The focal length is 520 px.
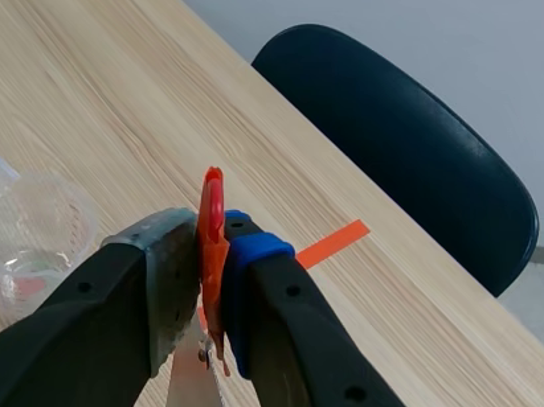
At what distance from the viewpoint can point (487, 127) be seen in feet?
4.04

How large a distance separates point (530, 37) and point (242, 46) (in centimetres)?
57.4

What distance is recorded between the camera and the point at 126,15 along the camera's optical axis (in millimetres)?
703

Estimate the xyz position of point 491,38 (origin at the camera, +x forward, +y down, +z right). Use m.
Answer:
(1.050, -0.328, 0.436)

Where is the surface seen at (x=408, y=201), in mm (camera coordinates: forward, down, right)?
(635, -2, 164)

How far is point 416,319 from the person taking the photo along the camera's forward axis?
0.51 metres

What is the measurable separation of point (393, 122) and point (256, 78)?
0.621ft

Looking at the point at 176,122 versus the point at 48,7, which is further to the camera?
the point at 48,7

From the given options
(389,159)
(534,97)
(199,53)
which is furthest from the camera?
(534,97)

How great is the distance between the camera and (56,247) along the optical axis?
444mm

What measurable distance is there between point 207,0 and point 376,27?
0.33 meters

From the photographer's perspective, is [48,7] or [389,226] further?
[48,7]

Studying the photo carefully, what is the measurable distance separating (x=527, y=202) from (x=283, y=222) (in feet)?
0.88

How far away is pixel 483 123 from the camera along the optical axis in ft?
4.00

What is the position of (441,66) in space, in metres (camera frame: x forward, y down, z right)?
(1.090, -0.284, 0.349)

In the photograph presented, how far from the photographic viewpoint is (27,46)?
60.5cm

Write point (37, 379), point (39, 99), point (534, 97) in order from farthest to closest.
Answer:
1. point (534, 97)
2. point (39, 99)
3. point (37, 379)

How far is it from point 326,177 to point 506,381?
0.914ft

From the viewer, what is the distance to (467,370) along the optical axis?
0.49 m

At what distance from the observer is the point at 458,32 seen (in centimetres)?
102.9

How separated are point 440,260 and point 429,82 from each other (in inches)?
25.66

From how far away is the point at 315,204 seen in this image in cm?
57.3

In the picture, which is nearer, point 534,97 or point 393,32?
point 393,32
